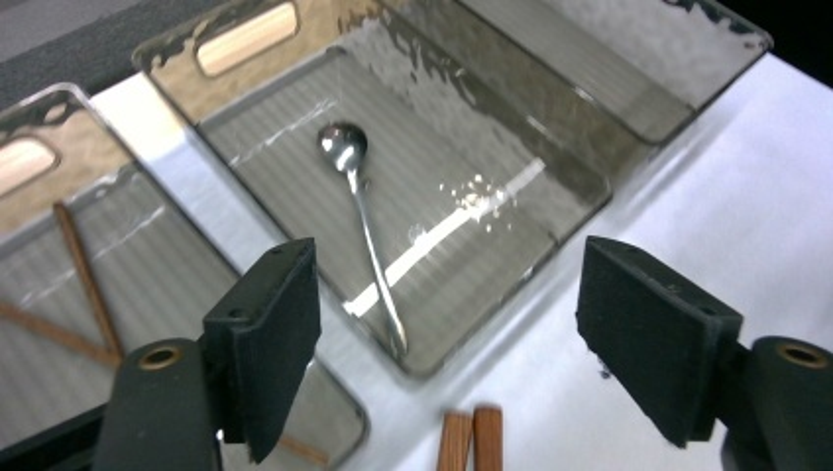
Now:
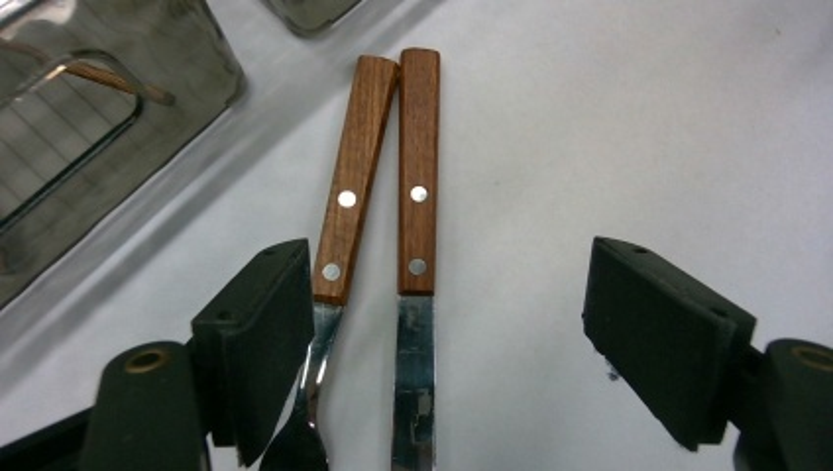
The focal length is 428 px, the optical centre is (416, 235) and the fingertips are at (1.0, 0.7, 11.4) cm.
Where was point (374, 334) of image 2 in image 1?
out of view
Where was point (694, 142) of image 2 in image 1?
out of view
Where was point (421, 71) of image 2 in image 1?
[489, 428]
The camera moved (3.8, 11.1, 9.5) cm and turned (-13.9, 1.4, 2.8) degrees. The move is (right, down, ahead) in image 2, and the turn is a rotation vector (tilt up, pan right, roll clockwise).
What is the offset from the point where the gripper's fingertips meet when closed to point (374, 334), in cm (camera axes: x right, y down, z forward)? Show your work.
Match in image 1: out of view, so can't triangulate
Depth by eye ≈ 15.6 cm
Right of the camera = (x − centre x) × depth ÷ focal length = (374 − 416) × 15.6 ÷ 428 = -1.5 cm
Down from the camera = (y − centre y) × depth ÷ focal length = (334 − 235) × 15.6 ÷ 428 = 3.6 cm
From the fingertips = (right, down, depth) − fingertips = (-1.5, 3.6, 15.6) − (1.0, 0.7, 11.4) = (-2.5, 2.9, 4.2) cm
Between the fingers? no
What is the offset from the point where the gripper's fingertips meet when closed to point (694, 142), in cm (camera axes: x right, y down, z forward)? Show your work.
Match in image 1: out of view, so can't triangulate
Depth by eye ≈ 18.1 cm
Right of the camera ≈ 11.9 cm
Down from the camera ≈ -4.0 cm
From the fingertips = (right, down, depth) − fingertips = (11.9, -4.0, 18.1) − (1.0, 0.7, 11.4) = (10.9, -4.7, 6.7) cm
Between the fingers? no
